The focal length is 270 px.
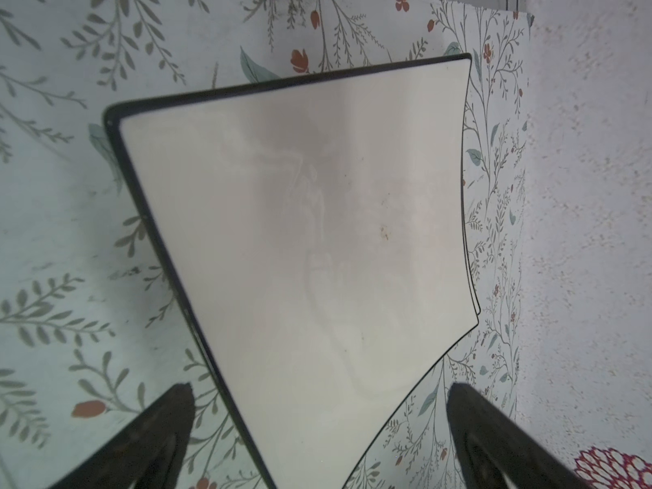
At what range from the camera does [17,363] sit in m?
0.099

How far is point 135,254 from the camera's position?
11.7 centimetres

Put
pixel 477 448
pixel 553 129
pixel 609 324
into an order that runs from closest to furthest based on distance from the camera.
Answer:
pixel 477 448 → pixel 553 129 → pixel 609 324

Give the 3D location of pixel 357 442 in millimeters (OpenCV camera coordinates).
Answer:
(25, 151, 224)

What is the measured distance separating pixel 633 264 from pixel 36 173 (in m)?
0.565

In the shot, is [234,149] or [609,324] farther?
[609,324]

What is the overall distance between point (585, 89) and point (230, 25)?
42.2cm

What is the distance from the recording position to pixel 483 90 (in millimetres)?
276

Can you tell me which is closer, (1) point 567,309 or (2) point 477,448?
(2) point 477,448

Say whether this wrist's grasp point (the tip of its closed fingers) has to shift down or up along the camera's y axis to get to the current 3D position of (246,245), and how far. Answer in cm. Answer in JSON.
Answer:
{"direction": "up", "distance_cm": 5.0}

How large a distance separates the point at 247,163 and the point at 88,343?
9.7 cm

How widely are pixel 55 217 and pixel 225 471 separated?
15.2cm

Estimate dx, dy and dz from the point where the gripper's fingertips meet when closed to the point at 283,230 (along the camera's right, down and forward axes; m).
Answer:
(-0.021, -0.058, 0.052)

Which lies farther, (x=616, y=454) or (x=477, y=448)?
(x=616, y=454)

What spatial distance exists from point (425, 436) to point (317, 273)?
256 millimetres

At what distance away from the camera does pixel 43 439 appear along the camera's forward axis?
4.22 inches

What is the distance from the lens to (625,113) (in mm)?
319

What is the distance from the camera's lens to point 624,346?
39.7 cm

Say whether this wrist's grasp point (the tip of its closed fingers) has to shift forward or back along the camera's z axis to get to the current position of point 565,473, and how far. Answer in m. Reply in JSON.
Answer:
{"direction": "back", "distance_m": 0.037}

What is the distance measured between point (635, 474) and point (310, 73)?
2.352 ft

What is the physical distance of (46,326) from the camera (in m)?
0.103

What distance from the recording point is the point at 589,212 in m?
0.373

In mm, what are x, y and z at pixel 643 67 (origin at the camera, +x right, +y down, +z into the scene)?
(339, -177, 299)

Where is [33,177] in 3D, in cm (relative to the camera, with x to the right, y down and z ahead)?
(-10.4, -2.2, 9.5)

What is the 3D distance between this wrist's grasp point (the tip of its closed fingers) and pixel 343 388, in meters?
0.115

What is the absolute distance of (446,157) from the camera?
0.762 ft

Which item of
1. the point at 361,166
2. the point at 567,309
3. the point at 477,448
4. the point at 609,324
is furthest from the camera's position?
the point at 567,309
